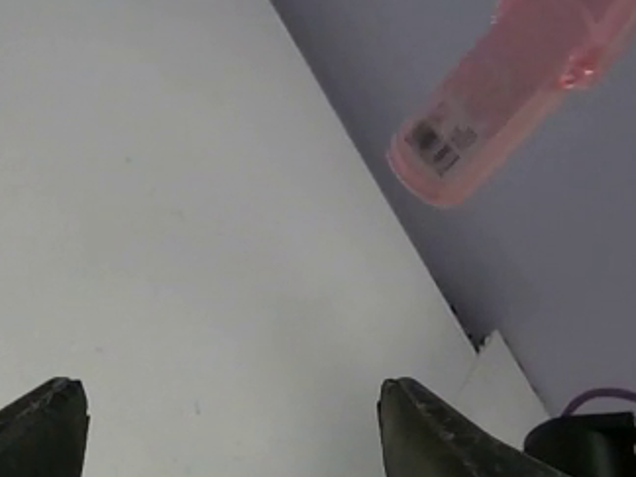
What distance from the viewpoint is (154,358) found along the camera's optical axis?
39.0 cm

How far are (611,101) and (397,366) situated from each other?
0.302 m

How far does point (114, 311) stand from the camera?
0.384 meters

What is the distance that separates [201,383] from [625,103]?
0.468 metres

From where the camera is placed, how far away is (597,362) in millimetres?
756

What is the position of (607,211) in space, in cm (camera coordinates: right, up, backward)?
(25.9, 2.3, -71.5)

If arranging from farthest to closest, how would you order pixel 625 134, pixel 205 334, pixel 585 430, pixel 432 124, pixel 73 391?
pixel 625 134, pixel 585 430, pixel 205 334, pixel 432 124, pixel 73 391

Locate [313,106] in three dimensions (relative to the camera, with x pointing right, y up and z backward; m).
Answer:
(-0.006, 0.114, -0.692)

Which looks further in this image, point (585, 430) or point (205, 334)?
point (585, 430)

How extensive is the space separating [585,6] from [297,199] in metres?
0.443

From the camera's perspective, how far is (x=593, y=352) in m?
0.754

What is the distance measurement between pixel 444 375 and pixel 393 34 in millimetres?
321

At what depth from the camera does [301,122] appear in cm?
65.8

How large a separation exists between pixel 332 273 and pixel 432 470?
479 mm

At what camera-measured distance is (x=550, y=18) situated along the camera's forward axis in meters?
0.157

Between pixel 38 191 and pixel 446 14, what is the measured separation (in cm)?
46.2

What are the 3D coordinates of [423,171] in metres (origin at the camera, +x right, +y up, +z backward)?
(0.022, 0.014, -0.167)

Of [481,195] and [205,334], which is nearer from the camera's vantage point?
[205,334]

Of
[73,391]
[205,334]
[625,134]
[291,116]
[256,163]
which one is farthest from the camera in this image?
[625,134]

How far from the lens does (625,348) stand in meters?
0.742

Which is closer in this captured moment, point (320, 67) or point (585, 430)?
point (585, 430)

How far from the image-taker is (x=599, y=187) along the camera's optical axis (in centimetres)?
71.2

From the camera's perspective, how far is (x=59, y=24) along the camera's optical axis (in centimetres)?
45.8
